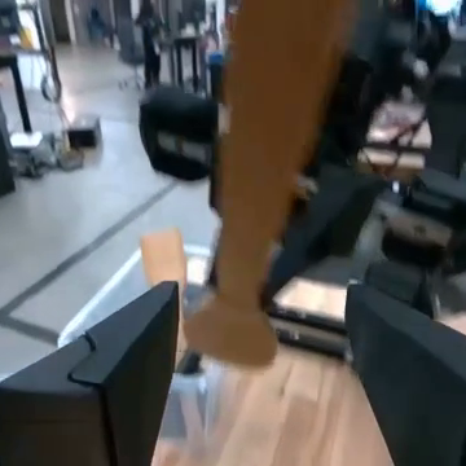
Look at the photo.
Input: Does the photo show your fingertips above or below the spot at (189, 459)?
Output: Above
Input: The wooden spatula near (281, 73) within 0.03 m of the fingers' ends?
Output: No
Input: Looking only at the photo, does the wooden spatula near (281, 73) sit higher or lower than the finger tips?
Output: Higher
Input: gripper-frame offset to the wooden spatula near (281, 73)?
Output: 0.004 m to the right, 0.058 m up, 0.019 m forward
